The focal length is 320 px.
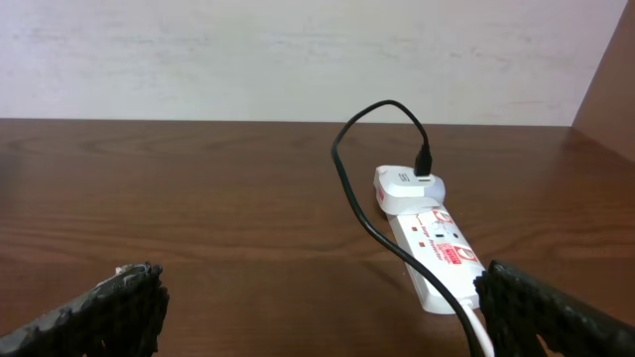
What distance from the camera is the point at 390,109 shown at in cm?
61.3

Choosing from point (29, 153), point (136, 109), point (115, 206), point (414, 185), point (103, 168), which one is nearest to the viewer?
point (414, 185)

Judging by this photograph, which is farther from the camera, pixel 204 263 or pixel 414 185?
pixel 414 185

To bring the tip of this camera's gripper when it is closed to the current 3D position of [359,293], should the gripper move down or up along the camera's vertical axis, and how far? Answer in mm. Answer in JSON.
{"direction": "down", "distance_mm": 67}

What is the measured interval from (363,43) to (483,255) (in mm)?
389

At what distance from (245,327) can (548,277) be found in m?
0.282

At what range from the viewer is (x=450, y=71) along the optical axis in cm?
58.2

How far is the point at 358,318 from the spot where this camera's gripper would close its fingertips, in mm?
187

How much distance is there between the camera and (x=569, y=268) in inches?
12.36

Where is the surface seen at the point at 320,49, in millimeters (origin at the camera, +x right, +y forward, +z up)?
(11, 547, 218)

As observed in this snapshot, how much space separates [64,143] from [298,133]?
377 millimetres

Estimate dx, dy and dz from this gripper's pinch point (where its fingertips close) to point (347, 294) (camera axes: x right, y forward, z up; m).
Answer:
(0.029, 0.186, -0.067)

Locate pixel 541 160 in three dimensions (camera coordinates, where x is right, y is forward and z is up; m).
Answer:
(0.351, 0.494, 0.026)

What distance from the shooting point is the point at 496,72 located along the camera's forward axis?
23.11 inches

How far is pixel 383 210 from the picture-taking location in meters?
0.378

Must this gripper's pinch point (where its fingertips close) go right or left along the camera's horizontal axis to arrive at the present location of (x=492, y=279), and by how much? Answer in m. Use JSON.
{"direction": "right", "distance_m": 0.051}

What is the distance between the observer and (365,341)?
24.4 cm

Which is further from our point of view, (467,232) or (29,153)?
(29,153)

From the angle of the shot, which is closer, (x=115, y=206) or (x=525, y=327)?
(x=525, y=327)

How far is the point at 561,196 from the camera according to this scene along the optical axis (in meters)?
0.415

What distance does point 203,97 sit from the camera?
58.1cm

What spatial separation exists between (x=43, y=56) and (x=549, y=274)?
0.763 metres

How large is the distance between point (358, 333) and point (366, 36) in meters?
0.466

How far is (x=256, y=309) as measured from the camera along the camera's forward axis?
266 mm

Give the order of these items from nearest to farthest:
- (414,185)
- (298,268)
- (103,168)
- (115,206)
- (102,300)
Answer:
1. (102,300)
2. (298,268)
3. (414,185)
4. (115,206)
5. (103,168)

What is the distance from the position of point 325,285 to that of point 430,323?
0.297 ft

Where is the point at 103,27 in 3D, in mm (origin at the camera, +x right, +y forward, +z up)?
(-335, 506, 238)
